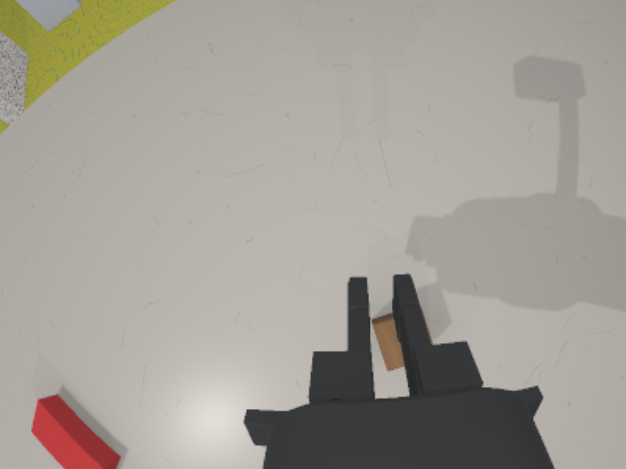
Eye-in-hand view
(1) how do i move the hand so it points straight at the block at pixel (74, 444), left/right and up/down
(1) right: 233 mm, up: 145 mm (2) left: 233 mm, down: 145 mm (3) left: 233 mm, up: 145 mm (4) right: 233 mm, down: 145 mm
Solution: 2
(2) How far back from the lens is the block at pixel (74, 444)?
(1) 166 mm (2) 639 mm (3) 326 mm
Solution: 1
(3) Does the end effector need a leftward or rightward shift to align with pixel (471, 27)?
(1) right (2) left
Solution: 1
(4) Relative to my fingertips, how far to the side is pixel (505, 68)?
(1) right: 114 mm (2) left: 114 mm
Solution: 1
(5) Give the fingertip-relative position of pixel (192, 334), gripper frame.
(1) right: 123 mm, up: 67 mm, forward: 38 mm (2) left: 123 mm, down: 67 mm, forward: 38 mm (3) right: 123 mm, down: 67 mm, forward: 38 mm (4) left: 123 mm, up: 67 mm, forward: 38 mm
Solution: 2
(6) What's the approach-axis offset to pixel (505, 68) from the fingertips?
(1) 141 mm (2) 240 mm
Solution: 1
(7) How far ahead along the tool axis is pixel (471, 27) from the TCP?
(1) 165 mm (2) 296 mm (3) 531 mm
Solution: 1
